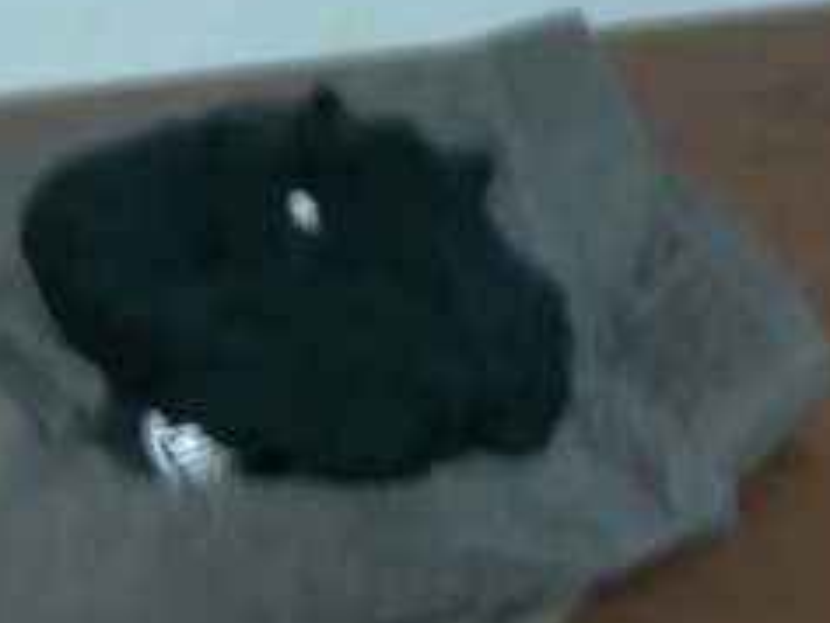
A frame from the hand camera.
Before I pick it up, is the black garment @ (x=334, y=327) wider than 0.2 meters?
no
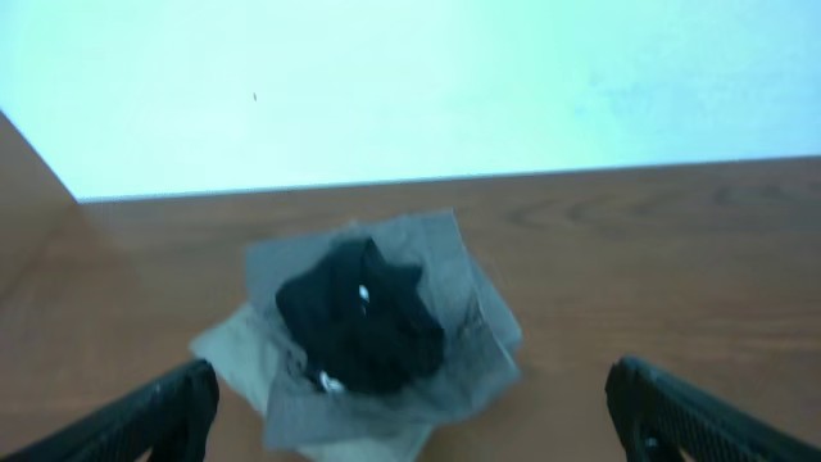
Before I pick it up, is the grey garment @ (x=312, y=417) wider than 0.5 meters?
no
